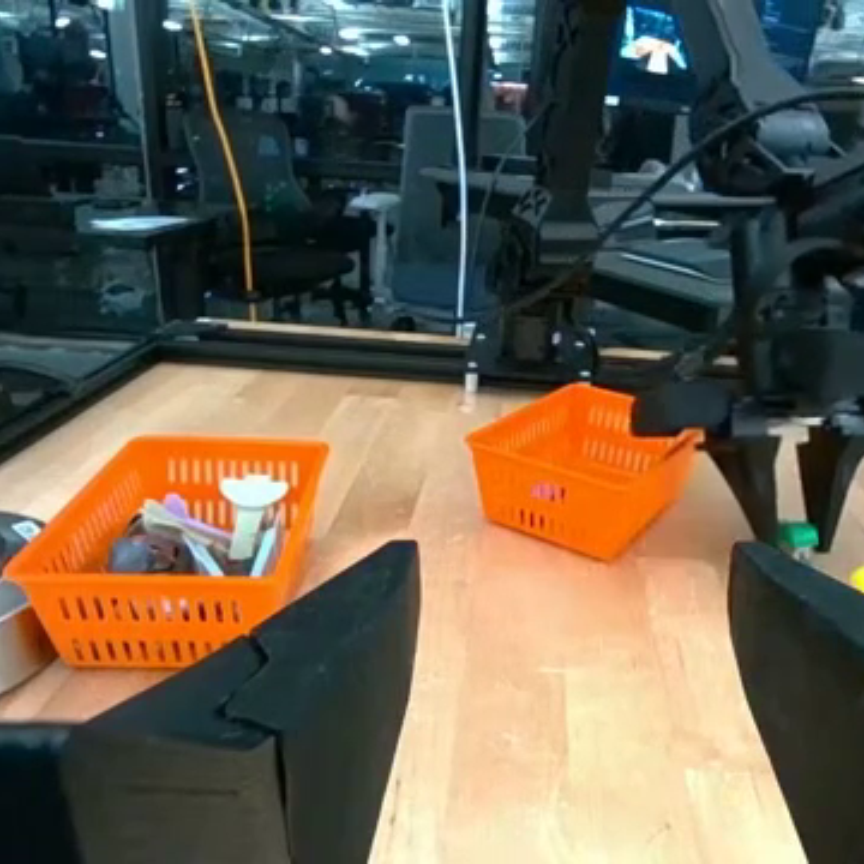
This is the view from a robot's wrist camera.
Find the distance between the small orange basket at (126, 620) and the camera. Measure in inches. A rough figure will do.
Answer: 13 inches.
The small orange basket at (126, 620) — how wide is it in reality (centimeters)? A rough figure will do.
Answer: 12 centimeters.
